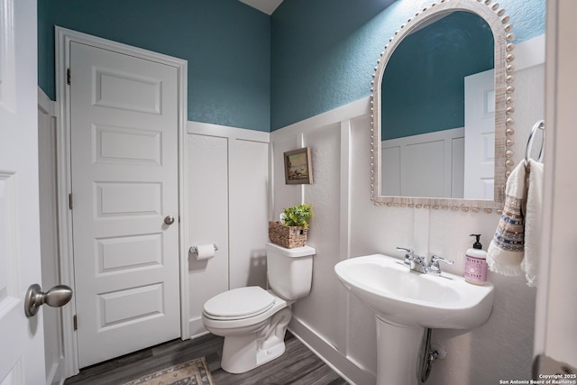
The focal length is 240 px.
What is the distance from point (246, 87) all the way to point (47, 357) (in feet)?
7.32

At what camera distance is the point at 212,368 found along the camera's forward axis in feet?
5.18

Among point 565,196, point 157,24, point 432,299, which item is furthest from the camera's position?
point 157,24

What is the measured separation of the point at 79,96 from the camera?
1501 mm

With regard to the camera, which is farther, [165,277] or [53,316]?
[165,277]

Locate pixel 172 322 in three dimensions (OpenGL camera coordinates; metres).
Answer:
(-0.90, -1.01, -1.84)

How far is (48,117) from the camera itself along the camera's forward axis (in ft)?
4.56

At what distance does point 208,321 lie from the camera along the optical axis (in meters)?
1.46

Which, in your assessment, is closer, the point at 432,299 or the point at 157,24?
the point at 432,299

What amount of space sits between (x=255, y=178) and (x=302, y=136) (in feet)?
2.03

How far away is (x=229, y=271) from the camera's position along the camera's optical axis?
6.86 ft

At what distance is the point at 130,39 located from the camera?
1669 millimetres

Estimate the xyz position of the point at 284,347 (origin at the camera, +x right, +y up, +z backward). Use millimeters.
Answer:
(-30, -1159, -1773)

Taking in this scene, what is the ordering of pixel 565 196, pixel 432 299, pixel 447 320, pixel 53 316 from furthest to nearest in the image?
pixel 53 316 → pixel 432 299 → pixel 447 320 → pixel 565 196

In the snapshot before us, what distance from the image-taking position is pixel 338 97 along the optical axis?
62.4 inches

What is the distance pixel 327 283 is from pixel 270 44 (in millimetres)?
2210

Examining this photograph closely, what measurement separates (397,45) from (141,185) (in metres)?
1.83

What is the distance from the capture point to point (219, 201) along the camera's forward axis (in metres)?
2.04

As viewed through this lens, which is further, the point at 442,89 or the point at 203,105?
the point at 203,105

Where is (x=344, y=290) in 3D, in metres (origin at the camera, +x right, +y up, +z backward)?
(0.37, -0.64, -1.54)

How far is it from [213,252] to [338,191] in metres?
1.10

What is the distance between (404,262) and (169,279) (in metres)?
1.65

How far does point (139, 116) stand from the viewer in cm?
168
